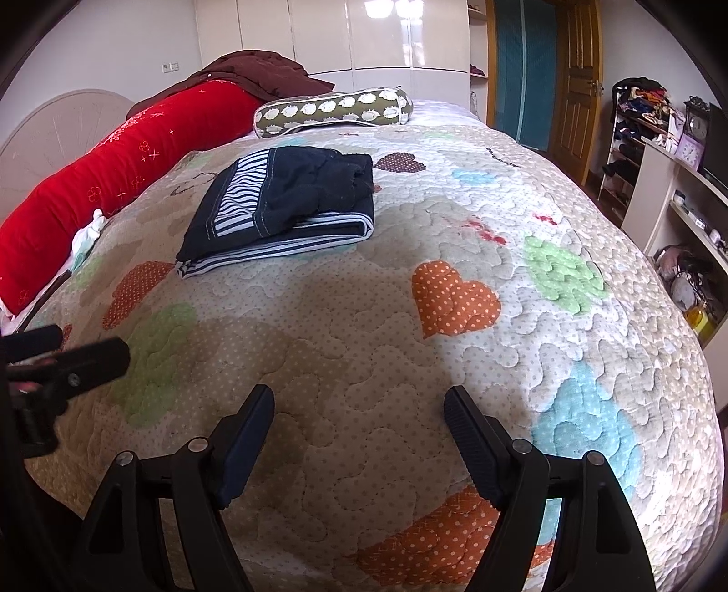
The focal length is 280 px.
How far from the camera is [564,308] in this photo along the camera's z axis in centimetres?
14.4

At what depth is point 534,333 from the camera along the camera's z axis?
138mm

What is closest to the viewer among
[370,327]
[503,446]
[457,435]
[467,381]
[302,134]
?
[503,446]

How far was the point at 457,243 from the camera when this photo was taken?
0.649 feet

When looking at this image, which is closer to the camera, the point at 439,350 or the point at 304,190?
the point at 439,350

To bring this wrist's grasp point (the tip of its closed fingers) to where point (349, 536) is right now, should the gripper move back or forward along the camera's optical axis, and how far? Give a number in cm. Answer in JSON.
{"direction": "back", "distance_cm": 4.0}

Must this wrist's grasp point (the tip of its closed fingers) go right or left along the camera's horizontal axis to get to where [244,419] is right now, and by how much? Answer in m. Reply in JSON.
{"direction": "left", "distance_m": 0.040}

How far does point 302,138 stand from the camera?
48.9 centimetres

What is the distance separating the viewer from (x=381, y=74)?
4.718 feet

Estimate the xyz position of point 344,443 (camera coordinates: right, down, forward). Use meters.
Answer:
(-0.006, 0.058, 0.115)

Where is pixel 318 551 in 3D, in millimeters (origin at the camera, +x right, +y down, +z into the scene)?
(-17, 100, 84)

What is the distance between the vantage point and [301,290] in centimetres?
18.2

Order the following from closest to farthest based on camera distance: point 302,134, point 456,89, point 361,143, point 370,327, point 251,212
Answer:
point 370,327, point 251,212, point 361,143, point 302,134, point 456,89

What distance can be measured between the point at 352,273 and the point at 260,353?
0.261ft

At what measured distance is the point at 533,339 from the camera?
13.5cm

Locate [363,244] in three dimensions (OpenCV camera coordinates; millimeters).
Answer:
(4, -52, 206)

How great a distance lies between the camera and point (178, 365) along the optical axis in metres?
0.15

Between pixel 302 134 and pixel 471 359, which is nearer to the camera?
pixel 471 359

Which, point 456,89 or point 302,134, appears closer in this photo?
point 302,134

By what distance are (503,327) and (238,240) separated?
0.19 meters

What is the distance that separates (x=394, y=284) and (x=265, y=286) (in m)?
0.09

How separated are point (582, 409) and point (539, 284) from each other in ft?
0.30

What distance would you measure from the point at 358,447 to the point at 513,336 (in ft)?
0.33

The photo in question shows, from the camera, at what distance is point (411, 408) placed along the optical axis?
123 millimetres

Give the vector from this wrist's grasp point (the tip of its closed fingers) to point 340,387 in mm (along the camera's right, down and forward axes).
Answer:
(-10, 0, 5)

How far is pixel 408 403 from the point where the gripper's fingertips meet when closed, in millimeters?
24

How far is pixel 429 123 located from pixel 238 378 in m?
0.75
